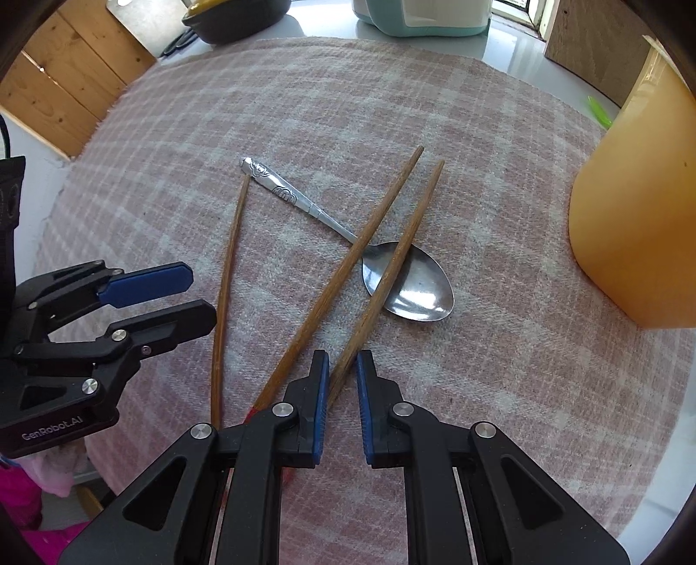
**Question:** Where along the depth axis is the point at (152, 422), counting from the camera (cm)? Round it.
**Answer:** 14

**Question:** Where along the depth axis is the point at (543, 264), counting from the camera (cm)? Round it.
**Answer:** 12

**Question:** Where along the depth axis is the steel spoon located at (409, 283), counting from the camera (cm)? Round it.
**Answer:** 13

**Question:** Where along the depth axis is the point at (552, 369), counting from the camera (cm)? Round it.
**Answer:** 11

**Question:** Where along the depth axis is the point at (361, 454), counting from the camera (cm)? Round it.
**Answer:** 12

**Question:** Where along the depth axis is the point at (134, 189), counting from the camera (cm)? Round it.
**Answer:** 19

